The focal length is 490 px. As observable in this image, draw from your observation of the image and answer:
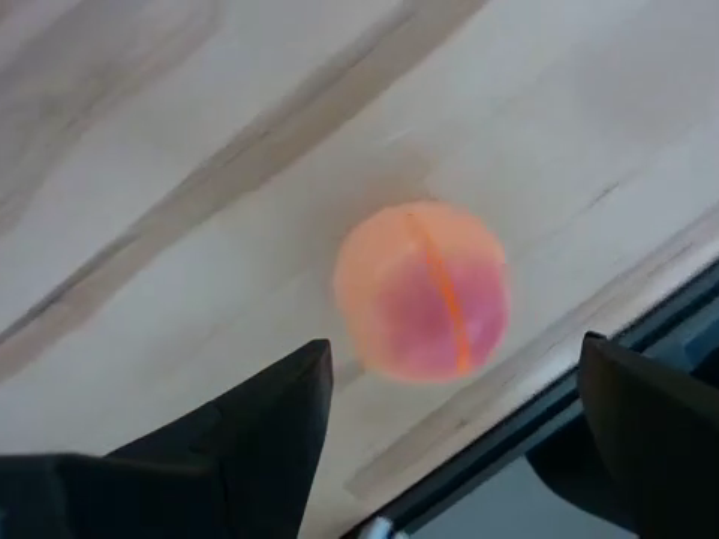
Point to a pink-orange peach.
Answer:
(421, 292)

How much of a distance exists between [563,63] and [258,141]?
9.6 centimetres

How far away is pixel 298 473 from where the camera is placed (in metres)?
0.085

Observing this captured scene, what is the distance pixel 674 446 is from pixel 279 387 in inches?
2.45

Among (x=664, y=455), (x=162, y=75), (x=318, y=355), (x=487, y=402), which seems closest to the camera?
(x=664, y=455)

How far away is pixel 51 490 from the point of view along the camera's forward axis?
38 mm

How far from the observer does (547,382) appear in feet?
0.618

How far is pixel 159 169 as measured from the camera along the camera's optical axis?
15.0 cm

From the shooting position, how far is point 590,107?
0.150m

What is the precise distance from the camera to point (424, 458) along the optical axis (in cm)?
19.8

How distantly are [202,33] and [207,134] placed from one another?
0.087 feet

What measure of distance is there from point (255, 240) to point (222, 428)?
0.320 ft

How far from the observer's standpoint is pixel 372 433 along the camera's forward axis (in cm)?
19.1

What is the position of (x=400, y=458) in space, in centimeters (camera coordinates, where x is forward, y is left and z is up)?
(19.7, -1.7, -7.8)

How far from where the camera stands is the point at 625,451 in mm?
82

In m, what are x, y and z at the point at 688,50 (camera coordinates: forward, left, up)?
(0.145, -0.105, 0.070)

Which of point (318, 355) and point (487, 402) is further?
point (487, 402)

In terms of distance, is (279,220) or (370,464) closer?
(279,220)
